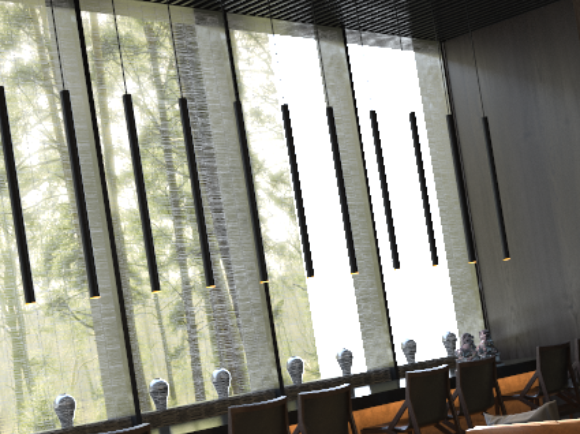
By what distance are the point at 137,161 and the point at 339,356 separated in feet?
11.5

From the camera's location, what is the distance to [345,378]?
34.6 feet

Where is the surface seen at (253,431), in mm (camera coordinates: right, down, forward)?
(-212, 1237, 6895)

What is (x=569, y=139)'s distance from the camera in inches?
448

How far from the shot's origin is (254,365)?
10045mm

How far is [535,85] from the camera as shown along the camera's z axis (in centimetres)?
1162

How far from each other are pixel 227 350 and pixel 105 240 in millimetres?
1393

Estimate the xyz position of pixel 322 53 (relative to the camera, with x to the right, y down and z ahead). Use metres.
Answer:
(0.31, -1.52, 11.43)

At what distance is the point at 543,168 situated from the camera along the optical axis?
38.0 feet

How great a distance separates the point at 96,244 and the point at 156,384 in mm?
1127

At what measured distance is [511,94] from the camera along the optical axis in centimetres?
1182

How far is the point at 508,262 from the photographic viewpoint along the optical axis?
1187cm

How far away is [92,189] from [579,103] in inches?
190

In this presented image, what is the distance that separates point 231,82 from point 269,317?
1.97 meters

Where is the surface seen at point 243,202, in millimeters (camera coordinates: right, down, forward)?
(-380, -113, 10039)

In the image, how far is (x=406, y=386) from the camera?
7961 millimetres

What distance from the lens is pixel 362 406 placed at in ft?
27.0

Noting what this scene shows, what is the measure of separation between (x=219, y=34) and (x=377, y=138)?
5.69ft
